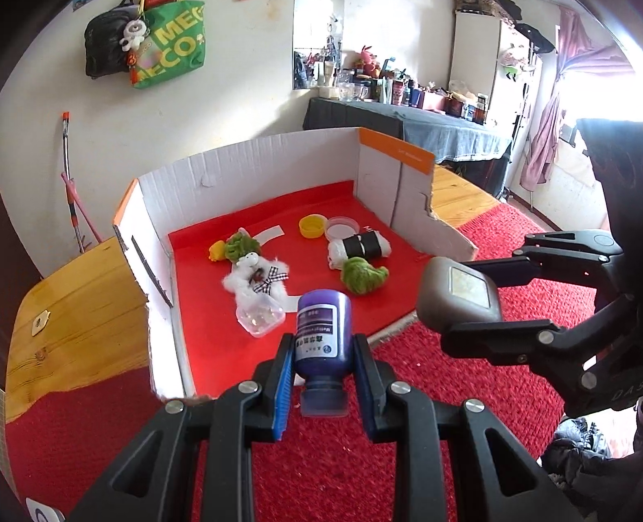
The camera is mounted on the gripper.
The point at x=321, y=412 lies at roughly 0.088 meters from the camera.
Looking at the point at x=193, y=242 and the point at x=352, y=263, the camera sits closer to the point at x=352, y=263.
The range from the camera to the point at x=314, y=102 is 1.139 meters.
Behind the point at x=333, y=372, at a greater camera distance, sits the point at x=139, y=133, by 0.728 meters.
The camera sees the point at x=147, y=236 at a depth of 0.202 meters.
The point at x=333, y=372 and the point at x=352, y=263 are 0.136 meters apart.
